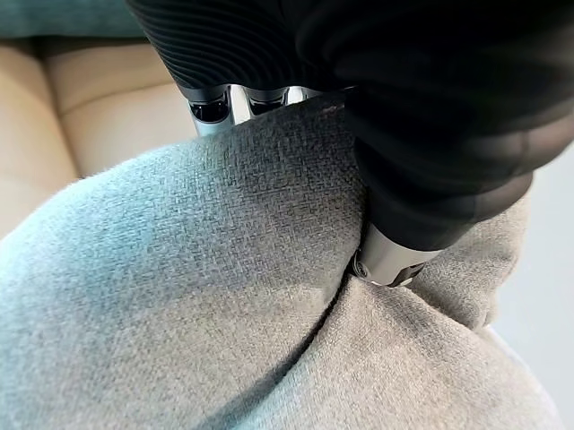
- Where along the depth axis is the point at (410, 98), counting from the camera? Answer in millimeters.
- 46 mm
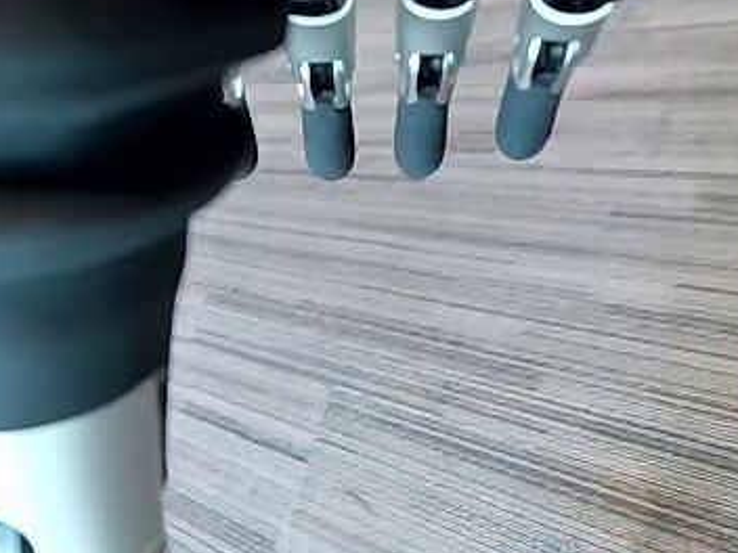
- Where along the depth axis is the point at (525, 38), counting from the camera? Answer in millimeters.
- 154 mm
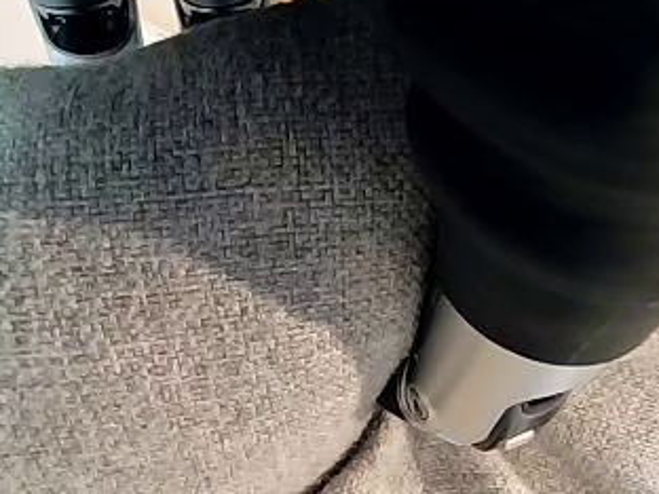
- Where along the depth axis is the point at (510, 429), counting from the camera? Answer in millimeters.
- 87 mm
